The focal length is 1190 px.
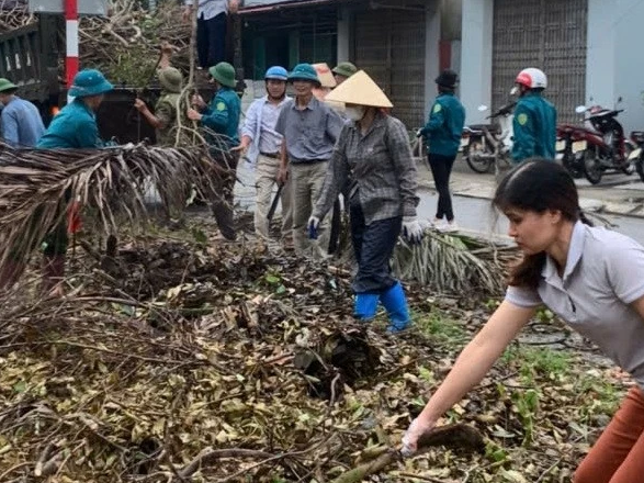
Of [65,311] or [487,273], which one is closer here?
[65,311]

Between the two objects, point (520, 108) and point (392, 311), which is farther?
point (520, 108)

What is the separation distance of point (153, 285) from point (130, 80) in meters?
5.72

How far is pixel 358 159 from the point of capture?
714 cm

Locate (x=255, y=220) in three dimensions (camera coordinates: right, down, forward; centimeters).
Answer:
(-57, -18, 1010)

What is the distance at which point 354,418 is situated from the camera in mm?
4739

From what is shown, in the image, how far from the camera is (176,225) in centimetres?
715

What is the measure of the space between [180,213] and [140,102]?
12.0 feet

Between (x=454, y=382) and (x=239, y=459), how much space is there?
0.92 m

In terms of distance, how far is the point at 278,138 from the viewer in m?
10.2

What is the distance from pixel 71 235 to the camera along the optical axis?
6.38 m

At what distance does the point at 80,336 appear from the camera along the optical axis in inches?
212

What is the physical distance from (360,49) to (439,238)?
1905cm

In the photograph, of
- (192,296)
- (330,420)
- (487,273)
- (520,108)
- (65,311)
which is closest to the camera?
(330,420)

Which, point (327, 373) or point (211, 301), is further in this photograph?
point (211, 301)

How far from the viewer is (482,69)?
2224 cm

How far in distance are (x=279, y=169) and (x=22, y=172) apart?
4.05 m

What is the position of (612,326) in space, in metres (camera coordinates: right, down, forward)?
(0.81, 0.24, 3.33)

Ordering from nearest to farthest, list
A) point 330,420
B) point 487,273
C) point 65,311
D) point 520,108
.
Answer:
point 330,420
point 65,311
point 487,273
point 520,108

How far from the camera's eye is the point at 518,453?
479cm

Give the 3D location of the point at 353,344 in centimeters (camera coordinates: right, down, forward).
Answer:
(15, 48, 553)

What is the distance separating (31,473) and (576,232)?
82.9 inches

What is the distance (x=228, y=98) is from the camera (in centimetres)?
1002
